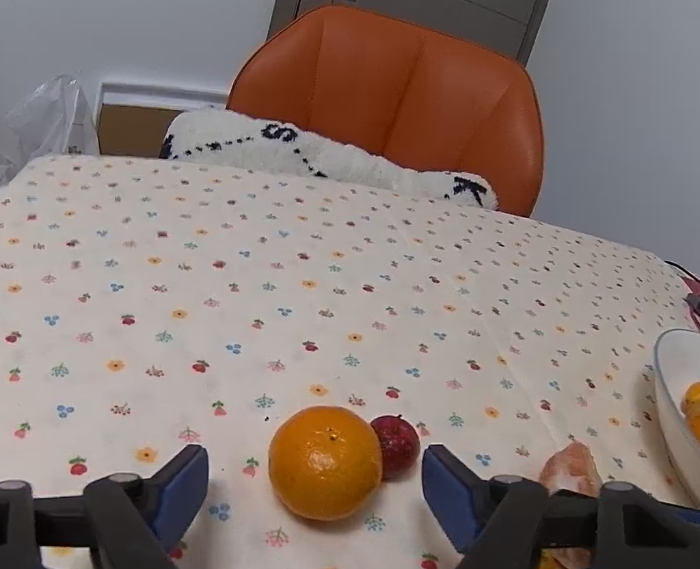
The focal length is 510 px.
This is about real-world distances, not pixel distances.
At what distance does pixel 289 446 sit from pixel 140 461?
57 millimetres

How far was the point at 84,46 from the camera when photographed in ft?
4.270

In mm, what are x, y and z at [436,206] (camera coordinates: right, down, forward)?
(81, -73, 467)

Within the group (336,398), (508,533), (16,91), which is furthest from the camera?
(16,91)

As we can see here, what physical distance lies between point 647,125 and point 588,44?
1.254ft

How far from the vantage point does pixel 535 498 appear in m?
0.091

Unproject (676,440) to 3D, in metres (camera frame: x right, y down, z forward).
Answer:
(0.174, 0.077, 0.219)

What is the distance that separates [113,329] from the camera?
0.216m

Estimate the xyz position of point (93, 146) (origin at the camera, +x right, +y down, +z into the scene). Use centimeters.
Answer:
(-75.3, -42.9, 134.1)

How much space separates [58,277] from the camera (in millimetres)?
236

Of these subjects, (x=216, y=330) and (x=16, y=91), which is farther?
(x=16, y=91)

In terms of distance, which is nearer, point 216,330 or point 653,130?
point 216,330

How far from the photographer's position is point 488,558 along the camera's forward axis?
0.066 metres

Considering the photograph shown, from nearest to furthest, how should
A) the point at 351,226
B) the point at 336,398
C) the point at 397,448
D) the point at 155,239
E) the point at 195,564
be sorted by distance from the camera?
the point at 195,564 < the point at 397,448 < the point at 336,398 < the point at 155,239 < the point at 351,226

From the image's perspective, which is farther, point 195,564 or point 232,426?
point 232,426

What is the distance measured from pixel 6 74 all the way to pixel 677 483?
5.991 ft

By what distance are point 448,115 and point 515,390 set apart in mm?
582

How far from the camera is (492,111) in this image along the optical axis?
717mm

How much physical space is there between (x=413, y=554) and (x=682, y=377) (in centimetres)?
24.8

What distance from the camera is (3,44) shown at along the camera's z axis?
1.199m

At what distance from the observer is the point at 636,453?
0.795 ft

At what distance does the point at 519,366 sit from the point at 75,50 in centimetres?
159.5

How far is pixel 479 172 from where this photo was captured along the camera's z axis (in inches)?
28.36
